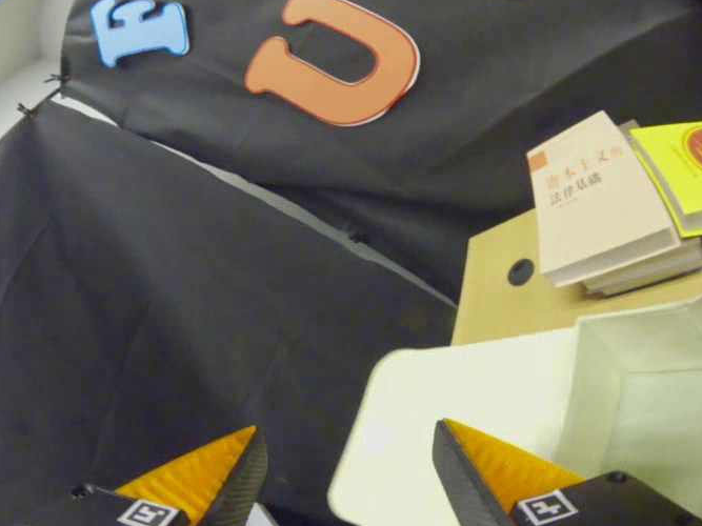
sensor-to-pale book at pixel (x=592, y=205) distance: 340 millimeters
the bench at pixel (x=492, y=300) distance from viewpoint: 578 millimeters
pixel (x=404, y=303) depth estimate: 896 millimeters
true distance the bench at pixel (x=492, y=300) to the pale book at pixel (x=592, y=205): 289 millimeters
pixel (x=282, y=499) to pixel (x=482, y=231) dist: 907 millimeters
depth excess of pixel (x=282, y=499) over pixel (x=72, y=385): 128 millimeters
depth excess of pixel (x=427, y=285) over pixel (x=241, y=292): 205 millimeters
